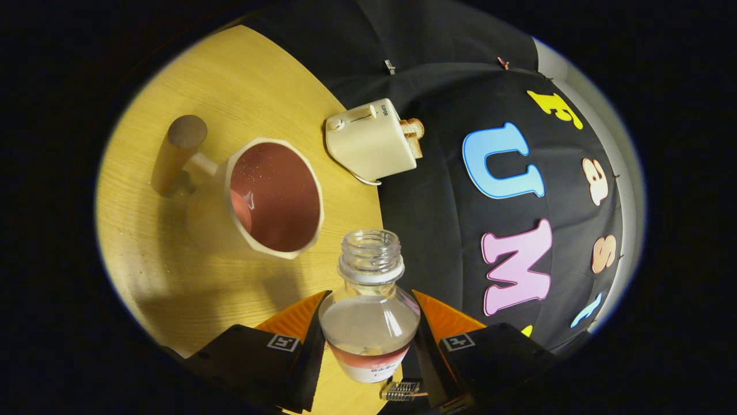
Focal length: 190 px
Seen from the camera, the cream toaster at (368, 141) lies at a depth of 0.332 metres.
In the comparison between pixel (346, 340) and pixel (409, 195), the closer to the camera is pixel (346, 340).
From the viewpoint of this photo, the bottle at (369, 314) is 0.089 metres away.
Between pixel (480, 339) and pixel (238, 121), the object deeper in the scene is pixel (238, 121).
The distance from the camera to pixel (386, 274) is 0.087 metres.
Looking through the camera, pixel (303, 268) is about 0.225 metres away.
